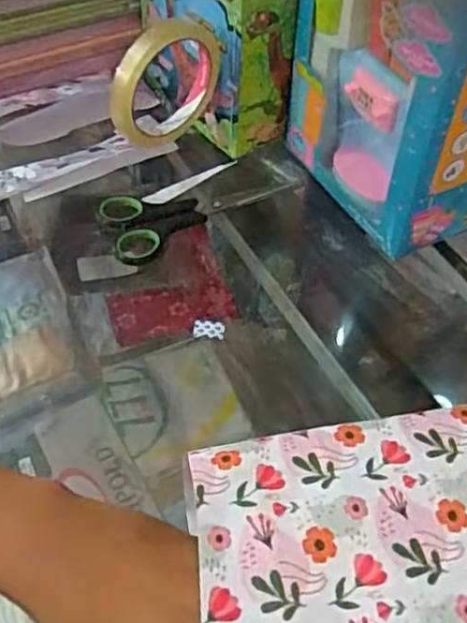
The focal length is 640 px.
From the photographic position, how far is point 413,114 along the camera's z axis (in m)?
0.370

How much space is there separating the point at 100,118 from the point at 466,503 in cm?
40.5

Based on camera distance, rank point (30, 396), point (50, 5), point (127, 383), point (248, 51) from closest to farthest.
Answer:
1. point (248, 51)
2. point (50, 5)
3. point (30, 396)
4. point (127, 383)

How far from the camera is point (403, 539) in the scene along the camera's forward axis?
27.3 cm

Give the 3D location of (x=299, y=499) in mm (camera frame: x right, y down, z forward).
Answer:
(28, 78, 283)

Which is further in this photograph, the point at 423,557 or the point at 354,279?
the point at 354,279

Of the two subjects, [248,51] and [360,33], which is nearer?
[360,33]

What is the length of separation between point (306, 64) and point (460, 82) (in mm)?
143

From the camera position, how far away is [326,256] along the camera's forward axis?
3.335 feet

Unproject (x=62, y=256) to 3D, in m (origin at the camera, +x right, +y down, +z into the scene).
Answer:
(-0.190, -0.064, 0.712)

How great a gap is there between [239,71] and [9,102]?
0.192 meters

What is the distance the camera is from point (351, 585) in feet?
0.861

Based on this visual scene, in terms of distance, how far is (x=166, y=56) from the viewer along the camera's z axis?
51.6cm

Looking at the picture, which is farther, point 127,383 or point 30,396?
point 127,383

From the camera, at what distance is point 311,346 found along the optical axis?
2.253ft

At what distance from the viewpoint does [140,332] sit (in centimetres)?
67.6

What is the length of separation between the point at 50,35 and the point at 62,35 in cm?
1.0

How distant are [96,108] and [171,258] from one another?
0.227m

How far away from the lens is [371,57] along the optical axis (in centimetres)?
41.0

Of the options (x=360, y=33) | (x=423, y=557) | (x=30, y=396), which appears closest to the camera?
(x=423, y=557)

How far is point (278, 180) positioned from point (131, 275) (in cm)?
47.1

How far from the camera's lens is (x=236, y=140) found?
1.655ft

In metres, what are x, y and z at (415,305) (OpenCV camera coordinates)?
(0.269, -0.012, 0.948)
